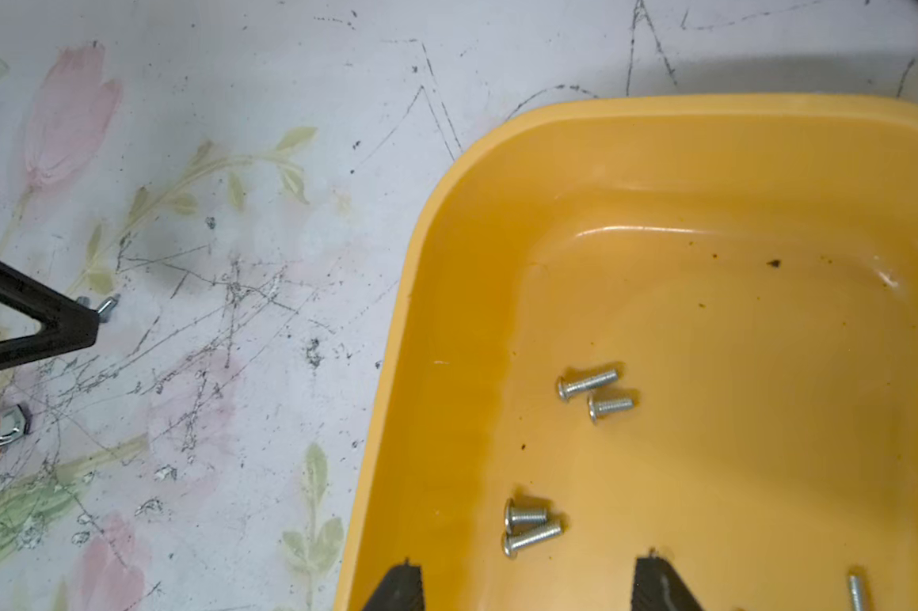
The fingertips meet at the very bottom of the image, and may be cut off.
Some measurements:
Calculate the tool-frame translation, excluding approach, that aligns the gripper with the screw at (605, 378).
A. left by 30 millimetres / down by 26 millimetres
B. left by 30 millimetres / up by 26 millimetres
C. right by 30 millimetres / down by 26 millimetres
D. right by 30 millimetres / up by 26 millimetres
C
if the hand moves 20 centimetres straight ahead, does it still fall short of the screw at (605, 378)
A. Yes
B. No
B
